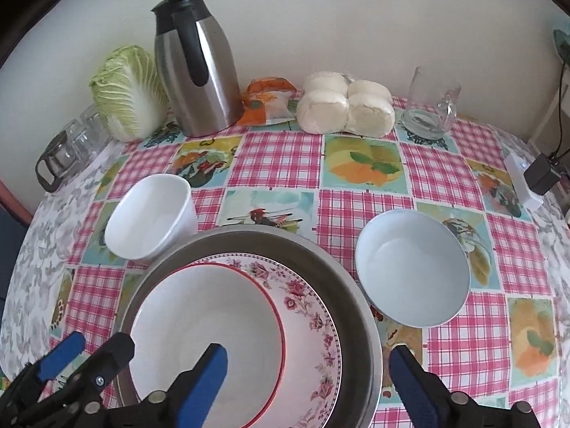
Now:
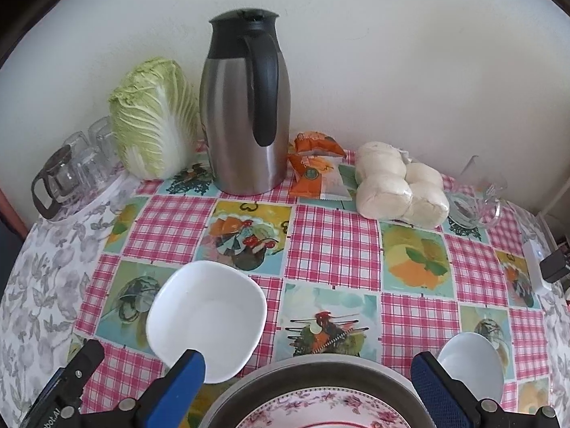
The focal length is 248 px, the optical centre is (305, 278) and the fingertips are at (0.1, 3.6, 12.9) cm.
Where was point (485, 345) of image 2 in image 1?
[440, 229]
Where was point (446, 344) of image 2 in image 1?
[375, 218]
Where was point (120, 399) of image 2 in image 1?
[91, 310]
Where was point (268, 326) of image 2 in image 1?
[207, 226]
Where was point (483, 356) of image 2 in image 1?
[438, 243]
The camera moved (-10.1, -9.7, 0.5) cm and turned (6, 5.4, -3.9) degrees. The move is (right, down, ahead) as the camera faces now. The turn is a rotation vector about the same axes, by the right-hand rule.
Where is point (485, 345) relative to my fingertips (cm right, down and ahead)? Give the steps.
In image 1: (440, 229)
Lens distortion: too large to triangulate
Depth ≈ 22.8 cm
Right of the camera ≈ 21.2 cm
Down from the camera ≈ 7.8 cm
Offset = (right, down, depth) - fingertips = (21.2, 7.8, 22.8) - (0.1, 3.6, 12.9) = (21.1, 4.2, 9.9) cm
Between the fingers? no
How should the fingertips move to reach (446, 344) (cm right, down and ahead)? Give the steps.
In image 1: (375, 218)
Lens distortion: too large to triangulate
Depth ≈ 22.2 cm
Right of the camera ≈ 14.7 cm
Down from the camera ≈ 6.8 cm
Offset = (right, down, depth) - fingertips = (14.7, 6.8, 22.2) - (0.1, 3.6, 12.9) = (14.6, 3.2, 9.3) cm
Between the fingers? no
